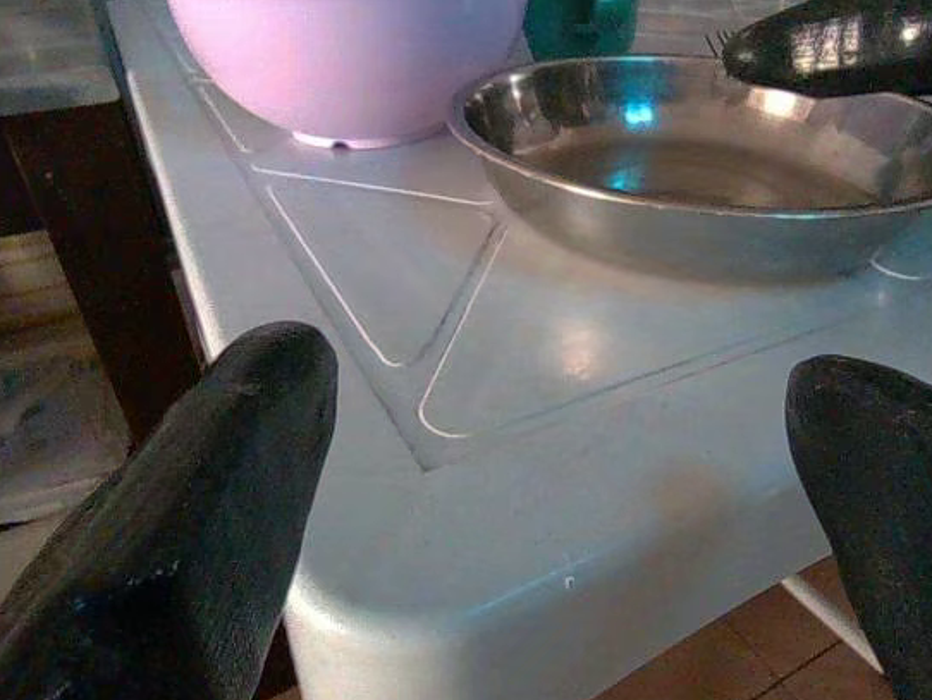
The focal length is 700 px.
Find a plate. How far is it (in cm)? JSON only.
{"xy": [714, 153], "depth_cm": 25.1}
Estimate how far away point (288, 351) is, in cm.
8.7
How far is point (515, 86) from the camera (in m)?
0.248
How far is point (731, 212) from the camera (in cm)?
15.7
